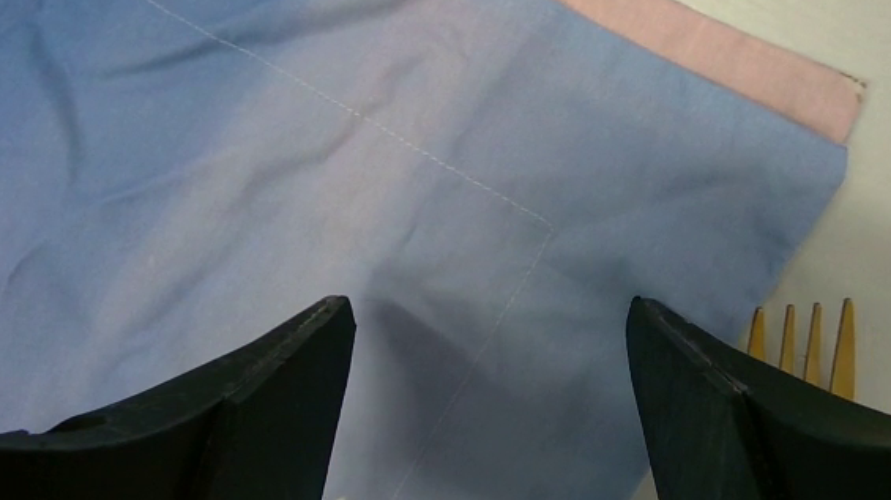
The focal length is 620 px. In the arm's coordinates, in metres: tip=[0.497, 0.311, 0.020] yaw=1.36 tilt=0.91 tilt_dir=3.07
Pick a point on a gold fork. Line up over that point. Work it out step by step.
Gold fork: at (844, 363)
Going straight down, the gripper lands at: (491, 307)
Offset right in the image ≈ 0.081 m
Offset up in the image ≈ -0.012 m
Image right, in the arm's axes = (cos(yaw), sin(yaw)) = (cos(1.36), sin(1.36)) = (0.209, 0.978)
Image up, in the arm's axes = (-sin(yaw), cos(yaw)) = (-0.978, 0.209)
Move = offset right · image right + offset up · image up = 0.081 · (0.209, 0.978) + (-0.012) · (-0.978, 0.209) = (0.029, 0.077) m
Target = tip + move = (0.497, 0.311) + (0.029, 0.077) = (0.526, 0.388) m
Length of the move = √(0.029² + 0.077²) = 0.082 m
Lined up to begin with (within 0.02 m)? 0.082 ≥ 0.02, so no
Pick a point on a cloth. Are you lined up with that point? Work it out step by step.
Cloth: at (265, 100)
Going straight down, the gripper lands at: (491, 307)
Offset right in the image ≈ -0.062 m
Offset up in the image ≈ 0.055 m
Image right, in the arm's axes = (cos(yaw), sin(yaw)) = (cos(1.36), sin(1.36)) = (0.209, 0.978)
Image up, in the arm's axes = (-sin(yaw), cos(yaw)) = (-0.978, 0.209)
Move = offset right · image right + offset up · image up = -0.062 · (0.209, 0.978) + 0.055 · (-0.978, 0.209) = (-0.067, -0.049) m
Target = tip + move = (0.497, 0.311) + (-0.067, -0.049) = (0.430, 0.262) m
Length of the move = √((-0.067)² + (-0.049)²) = 0.083 m
Lined up (within 0.02 m)? 0.083 ≥ 0.02, so no
